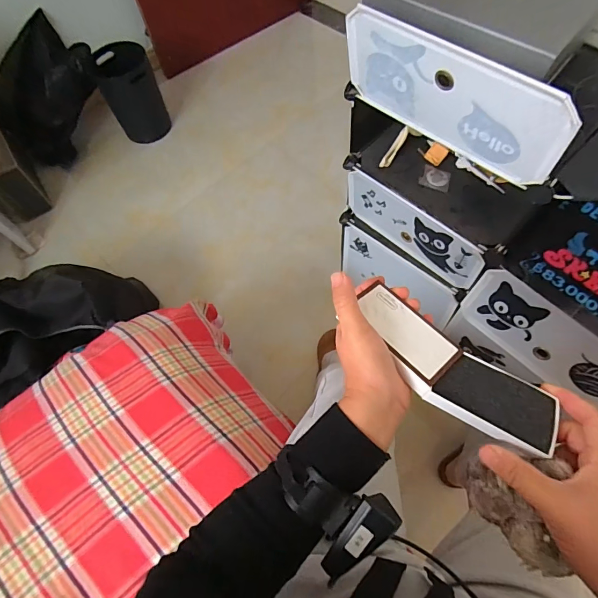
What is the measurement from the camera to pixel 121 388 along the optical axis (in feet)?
2.109

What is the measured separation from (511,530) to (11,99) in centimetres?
205.4

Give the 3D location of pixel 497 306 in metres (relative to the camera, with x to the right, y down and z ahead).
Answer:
(0.396, 0.014, 0.770)

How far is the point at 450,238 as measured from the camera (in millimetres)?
781

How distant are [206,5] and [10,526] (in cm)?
205.0

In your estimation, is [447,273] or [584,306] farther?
[447,273]

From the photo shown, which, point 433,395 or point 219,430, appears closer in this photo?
point 433,395

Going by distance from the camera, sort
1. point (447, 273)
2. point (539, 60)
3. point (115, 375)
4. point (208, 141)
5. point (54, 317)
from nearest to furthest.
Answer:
point (539, 60) → point (115, 375) → point (447, 273) → point (54, 317) → point (208, 141)

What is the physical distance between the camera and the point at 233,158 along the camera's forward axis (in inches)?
60.81

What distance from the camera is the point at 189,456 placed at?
23.17 inches

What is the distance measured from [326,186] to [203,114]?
0.780 meters

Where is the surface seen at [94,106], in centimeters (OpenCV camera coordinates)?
(-82.9, -77.9, 156.5)

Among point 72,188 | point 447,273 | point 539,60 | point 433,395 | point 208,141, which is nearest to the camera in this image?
point 433,395

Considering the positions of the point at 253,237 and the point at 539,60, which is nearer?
the point at 539,60

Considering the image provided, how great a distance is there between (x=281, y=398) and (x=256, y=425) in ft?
1.763

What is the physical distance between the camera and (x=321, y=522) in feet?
1.044

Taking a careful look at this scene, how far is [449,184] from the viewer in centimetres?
80.3

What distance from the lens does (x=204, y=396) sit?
2.144ft

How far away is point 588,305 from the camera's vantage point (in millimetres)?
668

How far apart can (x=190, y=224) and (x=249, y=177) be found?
0.980ft

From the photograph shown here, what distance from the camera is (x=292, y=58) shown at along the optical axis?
1904mm

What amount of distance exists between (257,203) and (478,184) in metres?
0.904

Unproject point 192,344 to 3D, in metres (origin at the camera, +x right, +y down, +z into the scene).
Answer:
(-0.203, 0.086, 0.735)
